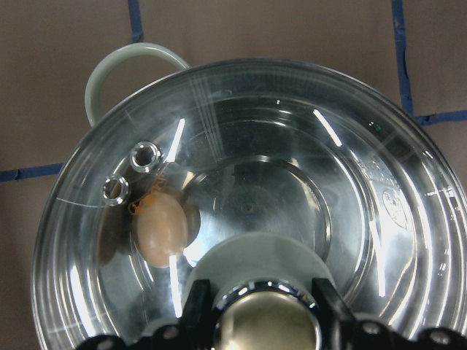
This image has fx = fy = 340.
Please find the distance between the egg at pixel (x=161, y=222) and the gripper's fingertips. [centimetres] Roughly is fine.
12 cm.

